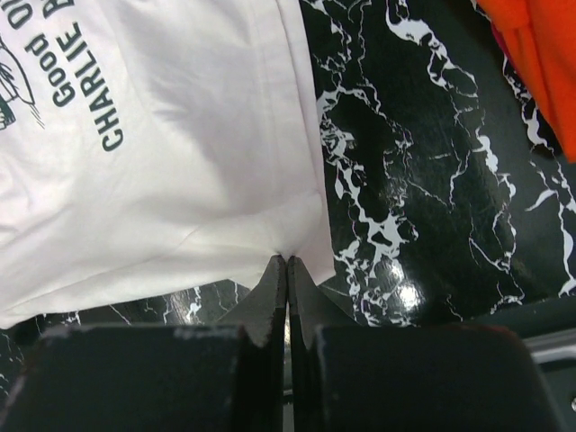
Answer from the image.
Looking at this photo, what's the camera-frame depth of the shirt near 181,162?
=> I'd say 20.2 centimetres.
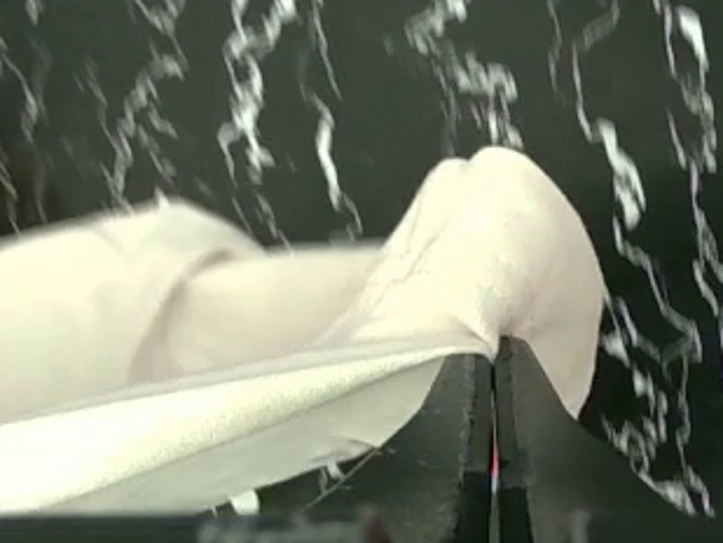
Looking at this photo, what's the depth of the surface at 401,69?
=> I'd say 48.8 centimetres.
